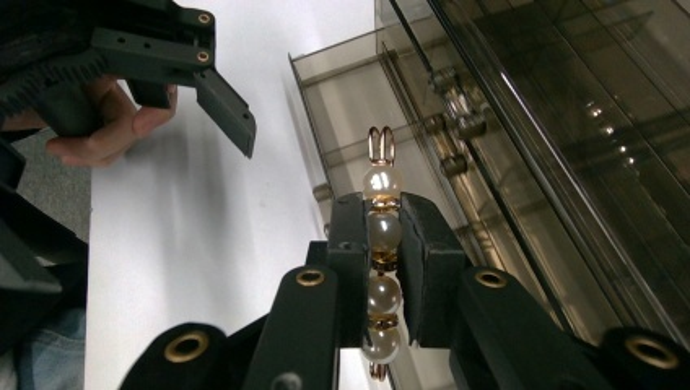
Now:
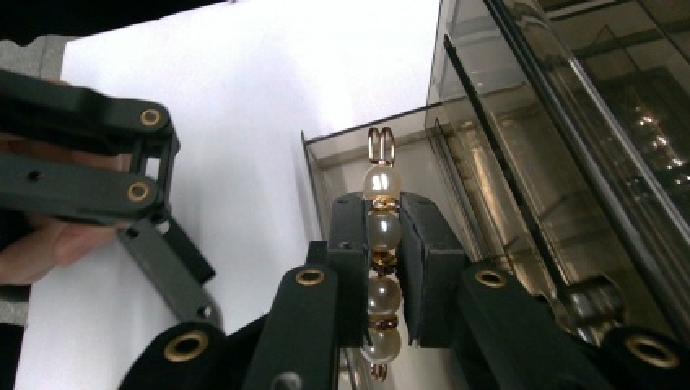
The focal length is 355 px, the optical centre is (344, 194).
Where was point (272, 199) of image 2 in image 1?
[269, 111]
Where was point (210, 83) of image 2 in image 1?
hidden
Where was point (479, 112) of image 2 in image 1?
[400, 17]
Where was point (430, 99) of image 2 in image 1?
[376, 25]
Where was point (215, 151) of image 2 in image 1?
hidden
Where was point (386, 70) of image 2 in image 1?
[348, 19]
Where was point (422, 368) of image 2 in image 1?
hidden
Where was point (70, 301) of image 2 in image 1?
[122, 192]
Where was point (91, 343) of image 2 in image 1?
[143, 216]
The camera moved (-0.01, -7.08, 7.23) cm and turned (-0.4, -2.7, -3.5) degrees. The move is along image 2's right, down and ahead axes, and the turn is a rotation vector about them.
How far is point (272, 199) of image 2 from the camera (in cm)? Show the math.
Match in image 1: (269, 111)
Lens distortion: small
With the camera's turn undone = (269, 111) rotated by (0.4, 2.7, 3.5) degrees = (291, 105)
Parallax in y = 105 - 199 = -94 px
Pixels from centre = 105 - 194 = -89 px
Depth = (focal length · move down - pixels from centre · move ahead) / parallax = (355 · (-7.08) - (-89) · 7.23) / (-94) = (-2513.4 - (-643.47)) / (-94) = -1869.93 / (-94) = 19.9 cm
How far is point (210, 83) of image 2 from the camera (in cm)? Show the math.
Match in image 1: hidden, so can't triangulate
Depth ≈ 23.7 cm
